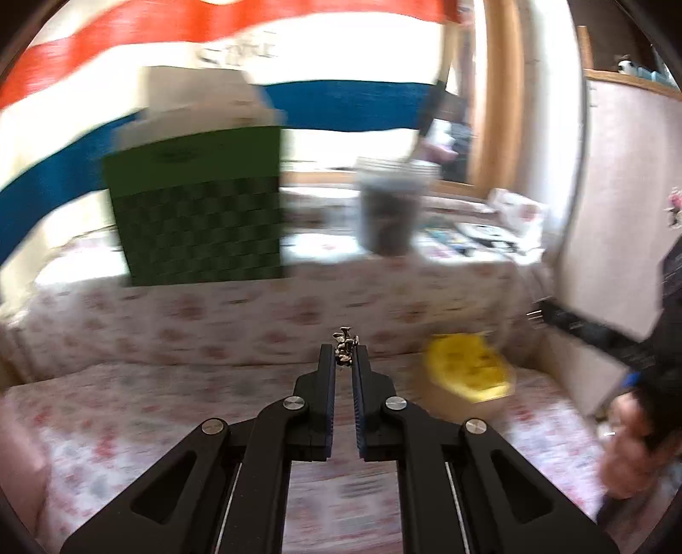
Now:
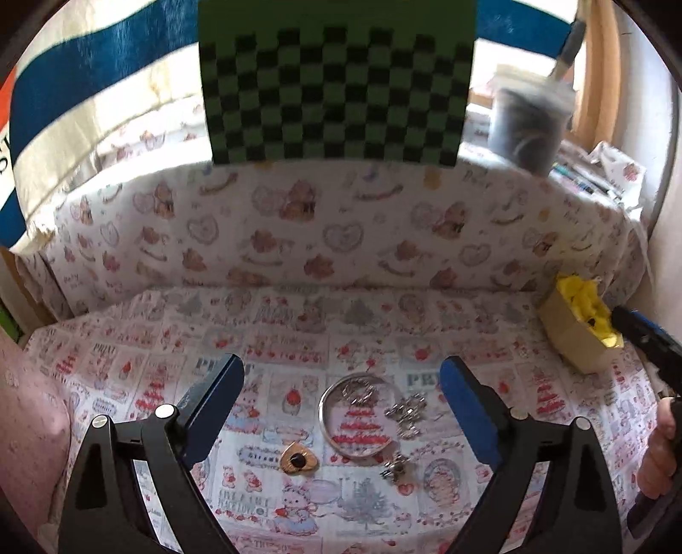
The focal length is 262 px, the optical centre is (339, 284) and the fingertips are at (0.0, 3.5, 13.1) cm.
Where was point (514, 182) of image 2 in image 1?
[362, 270]
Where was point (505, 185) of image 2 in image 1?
[351, 275]
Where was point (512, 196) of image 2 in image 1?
[361, 282]
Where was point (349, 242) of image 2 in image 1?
[230, 334]
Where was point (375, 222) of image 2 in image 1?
[244, 319]
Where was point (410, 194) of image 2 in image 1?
[265, 297]
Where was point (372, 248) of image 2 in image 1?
[248, 337]
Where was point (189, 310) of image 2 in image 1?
[128, 382]
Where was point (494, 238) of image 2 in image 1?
[355, 318]
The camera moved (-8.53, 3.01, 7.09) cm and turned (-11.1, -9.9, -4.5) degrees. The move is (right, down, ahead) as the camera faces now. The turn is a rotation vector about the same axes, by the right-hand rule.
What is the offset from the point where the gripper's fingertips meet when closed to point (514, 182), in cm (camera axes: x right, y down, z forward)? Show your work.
Same point in image 1: (362, 270)
Lens distortion: too large to triangulate
Depth ≈ 18.2 cm
Right of the camera ≈ 15.6 cm
Down from the camera ≈ -9.1 cm
Offset = (right, down, depth) − fingertips = (15.6, -9.1, 18.2) − (0.0, 3.5, 13.1) = (15.6, -12.6, 5.1) cm
Between the fingers? no
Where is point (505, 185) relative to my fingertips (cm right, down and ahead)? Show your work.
Same point in image 1: (351, 275)
Lens distortion: too large to triangulate
Depth ≈ 18.5 cm
Right of the camera ≈ 14.6 cm
Down from the camera ≈ -8.7 cm
Offset = (right, down, depth) − fingertips = (14.6, -8.7, 18.5) − (0.0, 3.5, 13.1) = (14.6, -12.2, 5.4) cm
Between the fingers? no
